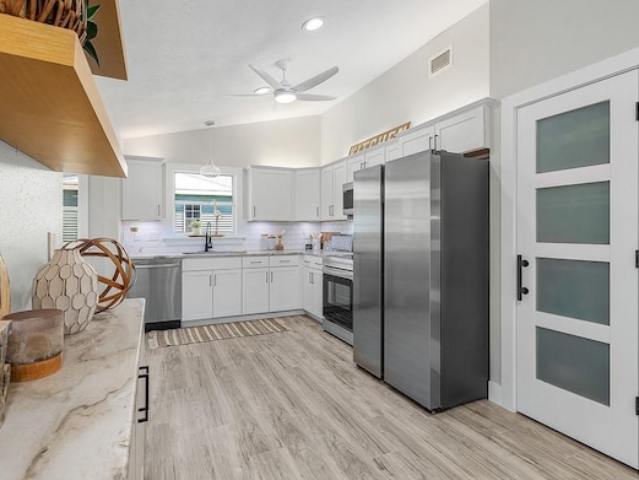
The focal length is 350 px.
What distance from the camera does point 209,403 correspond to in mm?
2535

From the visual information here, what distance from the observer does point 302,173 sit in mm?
5602

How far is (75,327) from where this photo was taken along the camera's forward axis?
3.32 ft

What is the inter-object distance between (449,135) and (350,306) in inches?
78.8

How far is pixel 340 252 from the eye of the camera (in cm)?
523

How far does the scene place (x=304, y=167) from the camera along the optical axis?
5752mm

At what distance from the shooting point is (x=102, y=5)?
99 centimetres

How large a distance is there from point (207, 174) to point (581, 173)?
14.0 ft

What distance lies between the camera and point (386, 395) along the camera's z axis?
9.02 ft

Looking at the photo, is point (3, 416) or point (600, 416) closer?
point (3, 416)

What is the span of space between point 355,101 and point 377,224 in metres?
2.75

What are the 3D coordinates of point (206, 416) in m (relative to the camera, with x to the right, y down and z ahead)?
(-0.77, 1.19, 2.35)

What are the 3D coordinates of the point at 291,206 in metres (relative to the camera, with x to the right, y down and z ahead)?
(-0.47, -0.53, 5.61)

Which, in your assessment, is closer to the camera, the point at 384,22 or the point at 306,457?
the point at 306,457

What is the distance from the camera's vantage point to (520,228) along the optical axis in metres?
2.52

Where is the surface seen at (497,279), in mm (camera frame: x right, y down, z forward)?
(1299, 287, 2694)

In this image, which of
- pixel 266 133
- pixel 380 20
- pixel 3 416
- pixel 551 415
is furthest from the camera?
pixel 266 133

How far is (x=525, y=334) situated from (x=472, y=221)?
843mm

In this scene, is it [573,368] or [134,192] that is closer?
[573,368]

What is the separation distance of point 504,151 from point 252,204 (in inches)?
143

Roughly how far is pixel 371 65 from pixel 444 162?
2276mm

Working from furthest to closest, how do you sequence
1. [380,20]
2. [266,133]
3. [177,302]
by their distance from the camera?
[266,133]
[177,302]
[380,20]

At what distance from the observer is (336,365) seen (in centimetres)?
333
